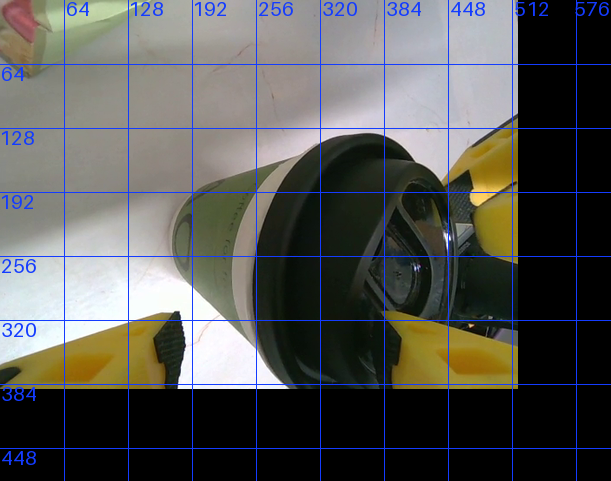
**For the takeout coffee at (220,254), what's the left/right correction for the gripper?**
left 1.9 centimeters

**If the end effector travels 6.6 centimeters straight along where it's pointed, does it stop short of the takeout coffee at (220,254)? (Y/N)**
N

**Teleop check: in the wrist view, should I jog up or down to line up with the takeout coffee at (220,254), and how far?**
up 0.6 centimeters

